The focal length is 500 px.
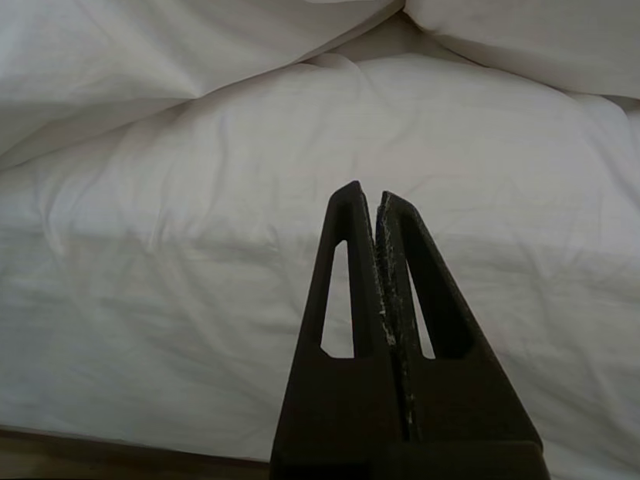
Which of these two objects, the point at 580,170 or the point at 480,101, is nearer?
the point at 580,170

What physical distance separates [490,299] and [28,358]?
33.1 cm

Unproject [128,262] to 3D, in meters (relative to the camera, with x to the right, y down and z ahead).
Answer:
(-0.115, 0.014, 0.304)

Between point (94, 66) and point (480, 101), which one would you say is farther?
point (480, 101)

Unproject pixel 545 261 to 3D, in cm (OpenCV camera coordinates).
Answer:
(12.2, 1.2, 26.7)

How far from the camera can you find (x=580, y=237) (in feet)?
0.871

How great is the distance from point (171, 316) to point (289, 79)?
17.3cm

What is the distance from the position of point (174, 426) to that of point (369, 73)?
0.296m

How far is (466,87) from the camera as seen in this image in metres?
0.319

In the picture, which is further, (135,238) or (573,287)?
(135,238)

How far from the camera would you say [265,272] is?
29.0 cm

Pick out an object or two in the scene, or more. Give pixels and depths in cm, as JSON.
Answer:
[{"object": "bed", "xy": [38, 350], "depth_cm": 37.0}]

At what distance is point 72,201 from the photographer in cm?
30.2

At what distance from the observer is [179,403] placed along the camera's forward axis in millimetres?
371

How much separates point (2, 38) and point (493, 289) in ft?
0.928

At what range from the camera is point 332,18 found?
0.308 meters

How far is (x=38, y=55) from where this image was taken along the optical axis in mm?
250

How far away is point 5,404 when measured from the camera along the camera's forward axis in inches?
16.57
